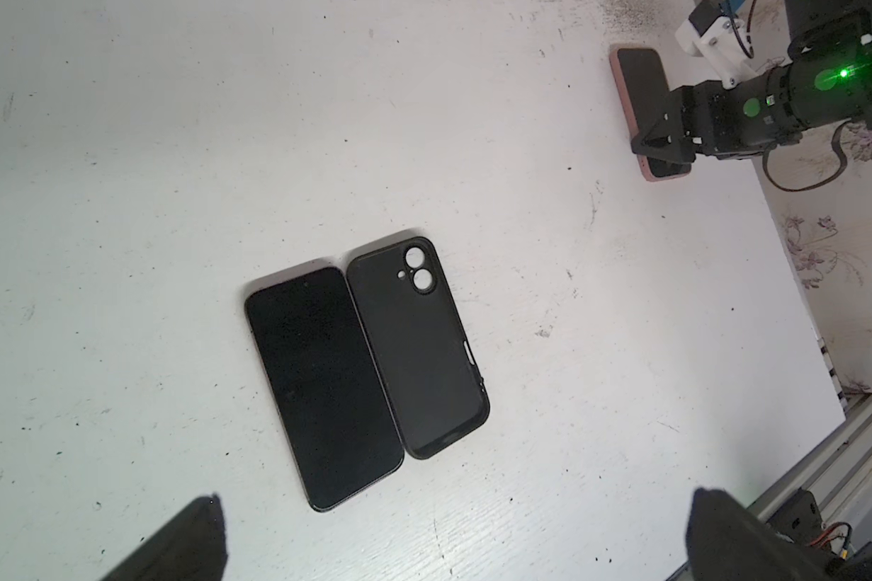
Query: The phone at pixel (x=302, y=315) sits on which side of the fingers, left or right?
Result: left
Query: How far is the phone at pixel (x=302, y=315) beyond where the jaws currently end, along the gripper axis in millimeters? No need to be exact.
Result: about 221 millimetres
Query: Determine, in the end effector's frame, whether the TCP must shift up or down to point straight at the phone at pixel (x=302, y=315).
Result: down
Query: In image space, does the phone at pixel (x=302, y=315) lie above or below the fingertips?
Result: above
